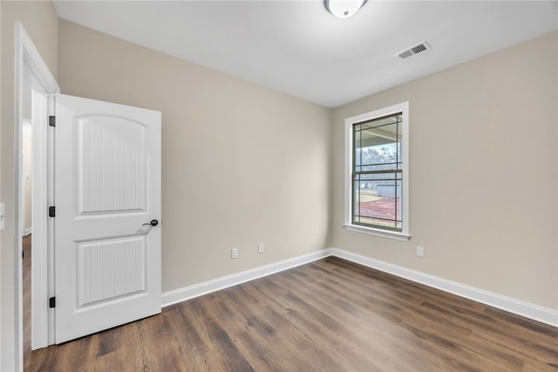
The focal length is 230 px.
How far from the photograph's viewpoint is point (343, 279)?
3.09m

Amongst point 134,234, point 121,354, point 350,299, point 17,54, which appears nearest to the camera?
point 17,54

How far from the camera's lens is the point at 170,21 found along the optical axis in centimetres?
199

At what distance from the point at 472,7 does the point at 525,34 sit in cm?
81

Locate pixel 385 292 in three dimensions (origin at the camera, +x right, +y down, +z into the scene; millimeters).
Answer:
(1259, 1249, 2713)

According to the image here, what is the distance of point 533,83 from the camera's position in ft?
7.23

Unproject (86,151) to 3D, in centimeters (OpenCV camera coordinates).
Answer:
(-159, -29, 191)

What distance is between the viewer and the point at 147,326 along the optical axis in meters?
2.06

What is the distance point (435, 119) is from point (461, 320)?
2.22 m

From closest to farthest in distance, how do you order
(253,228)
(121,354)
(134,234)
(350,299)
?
(121,354) → (134,234) → (350,299) → (253,228)

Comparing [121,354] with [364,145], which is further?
[364,145]

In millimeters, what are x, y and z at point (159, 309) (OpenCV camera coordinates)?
(-1162, 1196, 2230)

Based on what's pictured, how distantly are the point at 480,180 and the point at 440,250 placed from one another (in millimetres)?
925

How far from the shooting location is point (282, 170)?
3.46 metres

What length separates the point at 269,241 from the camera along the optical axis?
3307 mm

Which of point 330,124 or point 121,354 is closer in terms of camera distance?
point 121,354

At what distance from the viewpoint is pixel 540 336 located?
6.34 ft

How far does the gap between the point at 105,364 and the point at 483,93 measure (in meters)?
4.20

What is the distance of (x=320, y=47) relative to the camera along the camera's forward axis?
2.34 meters

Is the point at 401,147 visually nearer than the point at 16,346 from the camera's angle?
No

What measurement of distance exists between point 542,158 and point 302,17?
8.41 feet

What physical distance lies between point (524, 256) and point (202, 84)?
3.82 meters

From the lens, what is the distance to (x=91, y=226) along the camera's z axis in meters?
1.92
